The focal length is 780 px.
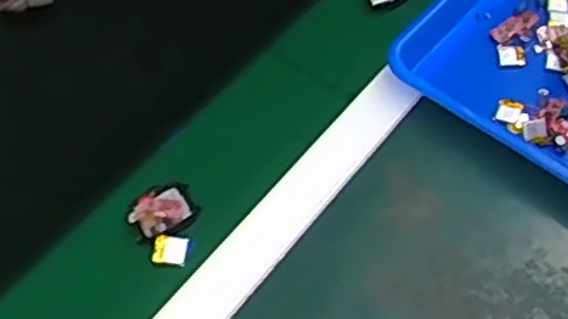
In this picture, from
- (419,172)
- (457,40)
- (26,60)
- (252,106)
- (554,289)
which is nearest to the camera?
(554,289)

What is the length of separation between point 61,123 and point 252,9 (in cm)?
53.8

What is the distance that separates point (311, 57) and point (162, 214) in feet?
0.58

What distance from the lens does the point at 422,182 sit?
57.7 centimetres

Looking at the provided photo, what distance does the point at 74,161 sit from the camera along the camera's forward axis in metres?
0.84

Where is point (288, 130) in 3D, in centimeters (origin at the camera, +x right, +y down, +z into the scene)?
(0.5, -2.6, 71.2)

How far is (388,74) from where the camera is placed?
2.006 feet

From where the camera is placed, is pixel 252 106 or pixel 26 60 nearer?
pixel 252 106

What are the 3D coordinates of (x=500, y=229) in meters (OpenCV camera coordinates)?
(0.156, 0.051, 0.552)

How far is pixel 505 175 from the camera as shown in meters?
0.57

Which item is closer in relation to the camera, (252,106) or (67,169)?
(252,106)

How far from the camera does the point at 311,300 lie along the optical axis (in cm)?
52.9

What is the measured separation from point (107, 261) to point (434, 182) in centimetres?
23.9

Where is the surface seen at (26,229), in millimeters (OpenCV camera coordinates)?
(-270, 73, 866)

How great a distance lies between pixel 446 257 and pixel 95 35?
0.41 m

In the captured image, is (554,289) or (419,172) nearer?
(554,289)

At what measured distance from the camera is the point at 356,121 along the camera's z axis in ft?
2.04

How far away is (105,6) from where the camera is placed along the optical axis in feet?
2.49

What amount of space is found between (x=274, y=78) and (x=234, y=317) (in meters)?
0.23

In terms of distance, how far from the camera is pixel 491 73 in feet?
2.04

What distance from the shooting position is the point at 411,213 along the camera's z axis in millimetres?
563

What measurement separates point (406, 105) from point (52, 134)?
39.7 centimetres

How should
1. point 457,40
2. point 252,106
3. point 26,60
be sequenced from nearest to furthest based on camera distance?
point 457,40
point 252,106
point 26,60
